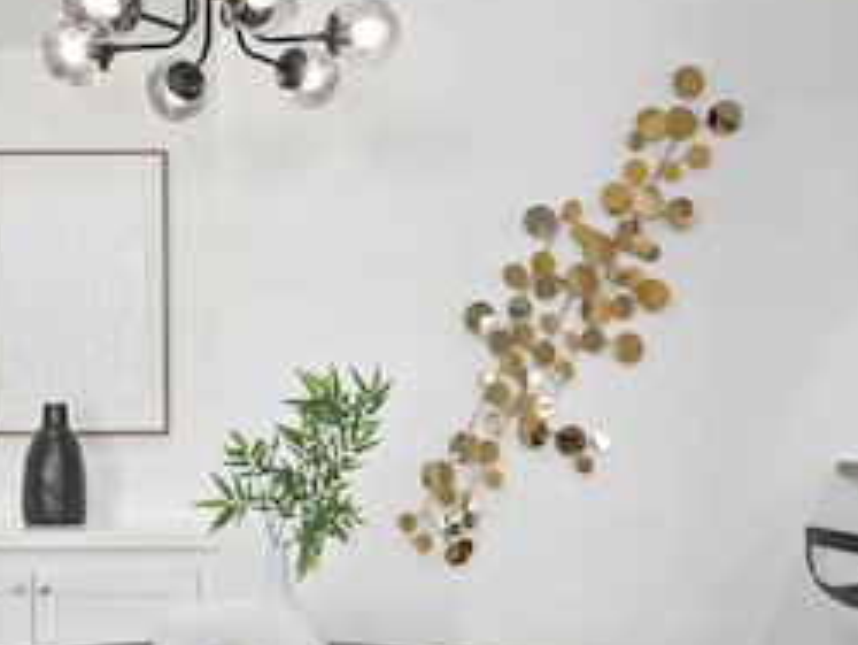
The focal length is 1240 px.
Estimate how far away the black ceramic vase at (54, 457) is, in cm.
371.5
